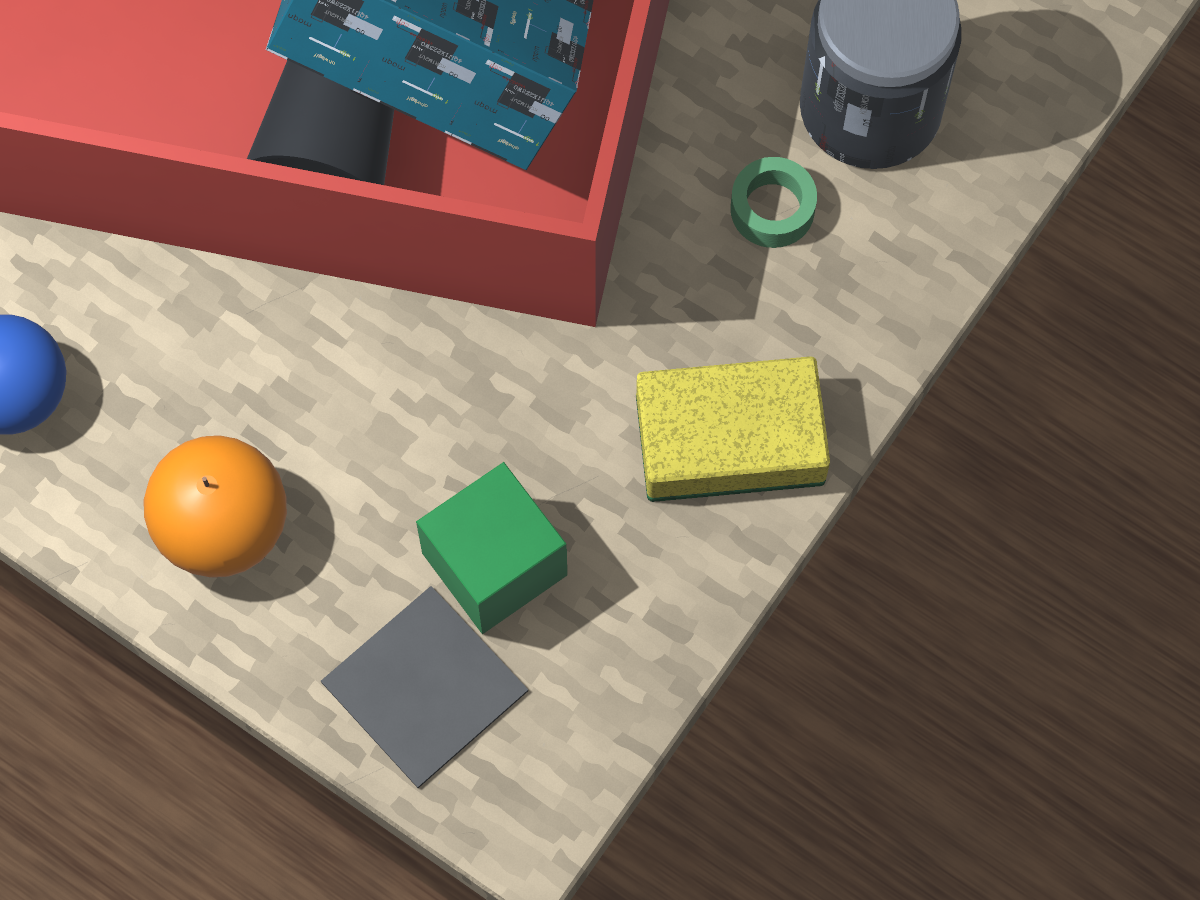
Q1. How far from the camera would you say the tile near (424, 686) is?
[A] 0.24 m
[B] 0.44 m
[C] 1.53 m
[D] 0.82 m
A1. C

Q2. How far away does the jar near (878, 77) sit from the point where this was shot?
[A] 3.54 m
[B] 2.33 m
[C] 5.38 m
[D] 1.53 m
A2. D

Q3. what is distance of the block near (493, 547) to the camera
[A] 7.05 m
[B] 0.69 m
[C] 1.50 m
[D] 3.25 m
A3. C

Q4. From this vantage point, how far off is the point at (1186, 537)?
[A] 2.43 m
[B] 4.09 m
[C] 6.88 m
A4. A

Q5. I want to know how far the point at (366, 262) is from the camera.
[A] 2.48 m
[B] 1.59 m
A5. B

